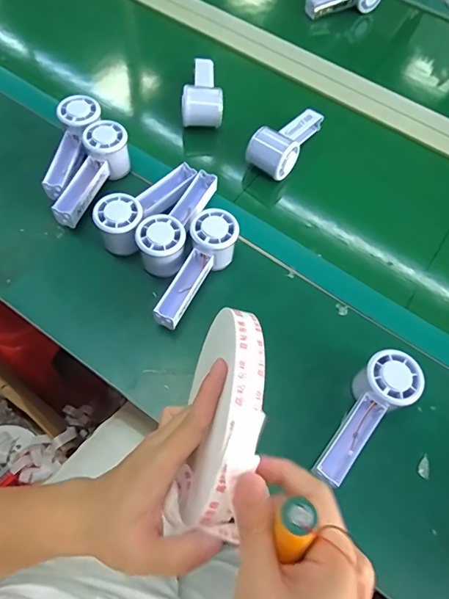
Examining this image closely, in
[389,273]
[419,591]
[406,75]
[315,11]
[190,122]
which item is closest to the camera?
[419,591]

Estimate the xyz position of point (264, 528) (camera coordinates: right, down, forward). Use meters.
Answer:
(0.022, 0.124, 0.226)

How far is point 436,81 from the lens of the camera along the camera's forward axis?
1.006m

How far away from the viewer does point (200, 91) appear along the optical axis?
2.076ft

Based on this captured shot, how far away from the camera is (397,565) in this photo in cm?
42.2

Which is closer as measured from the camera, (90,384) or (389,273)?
(389,273)

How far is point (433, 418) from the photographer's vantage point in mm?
468

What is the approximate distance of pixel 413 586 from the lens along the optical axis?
0.411m

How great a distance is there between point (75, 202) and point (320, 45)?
0.951 m

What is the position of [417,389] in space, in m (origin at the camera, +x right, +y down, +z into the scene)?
(0.194, 0.091, 0.420)

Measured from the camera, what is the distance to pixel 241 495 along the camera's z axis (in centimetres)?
23.4

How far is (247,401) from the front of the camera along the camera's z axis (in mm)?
243

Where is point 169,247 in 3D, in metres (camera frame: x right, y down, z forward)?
(-0.064, -0.060, 0.485)

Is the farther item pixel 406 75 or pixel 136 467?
pixel 406 75

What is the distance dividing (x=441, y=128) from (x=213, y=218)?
516 mm

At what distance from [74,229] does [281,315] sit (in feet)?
0.979

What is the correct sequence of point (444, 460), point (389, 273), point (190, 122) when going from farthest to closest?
point (190, 122), point (389, 273), point (444, 460)

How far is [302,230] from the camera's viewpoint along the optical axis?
581 mm

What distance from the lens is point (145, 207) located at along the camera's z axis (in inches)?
21.33

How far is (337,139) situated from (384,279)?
1.793ft

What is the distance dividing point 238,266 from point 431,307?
25.9cm

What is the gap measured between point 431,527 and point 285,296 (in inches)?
11.54

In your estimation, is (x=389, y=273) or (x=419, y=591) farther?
(x=389, y=273)
